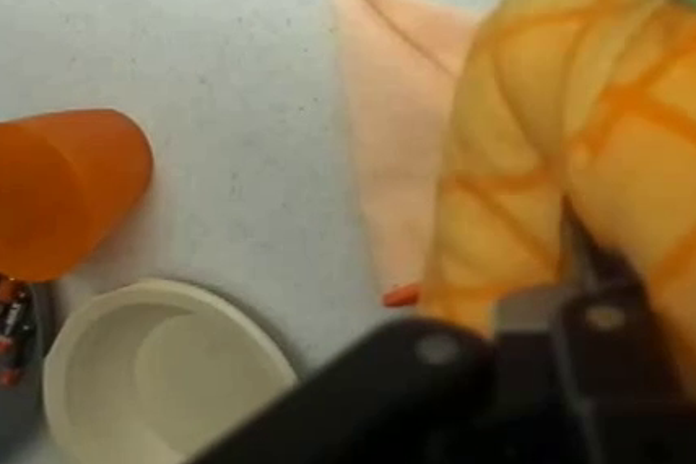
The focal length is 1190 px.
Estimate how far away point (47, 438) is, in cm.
68.7
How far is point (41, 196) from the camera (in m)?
0.56
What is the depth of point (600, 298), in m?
0.13
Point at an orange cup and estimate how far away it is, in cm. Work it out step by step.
Pixel: (57, 168)
Edges: (38, 117), (68, 268)
Size in pixels = sqrt((68 - 38)^2 + (268 - 117)^2) = 154 px
Physical size ≈ 7.3 cm
Depth = focal length * physical size / size in pixels = 1190 * 7.3 / 154 = 56.4 cm
